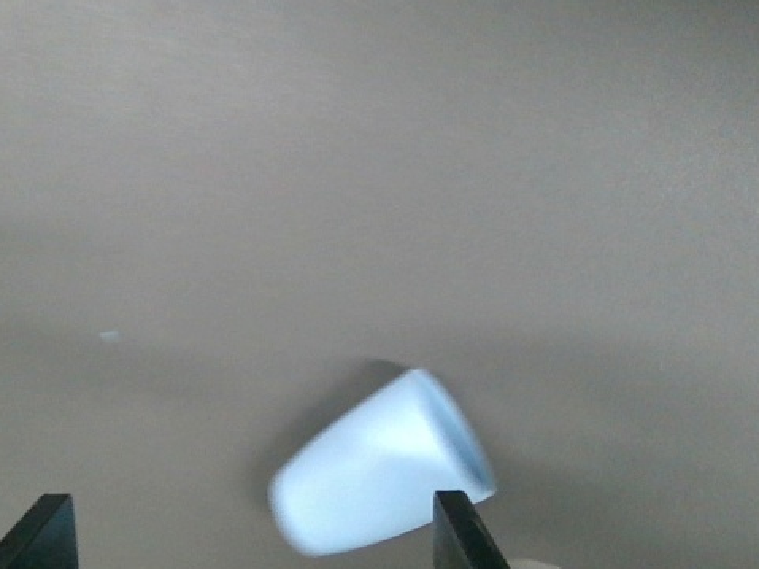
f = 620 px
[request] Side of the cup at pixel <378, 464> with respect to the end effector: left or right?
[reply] Right for the cup at pixel <378, 464>.
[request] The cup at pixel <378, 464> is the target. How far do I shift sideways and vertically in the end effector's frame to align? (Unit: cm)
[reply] You'd move 6.0 cm right and 5.4 cm down.
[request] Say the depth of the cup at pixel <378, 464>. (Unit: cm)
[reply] About 36.8 cm from the camera.
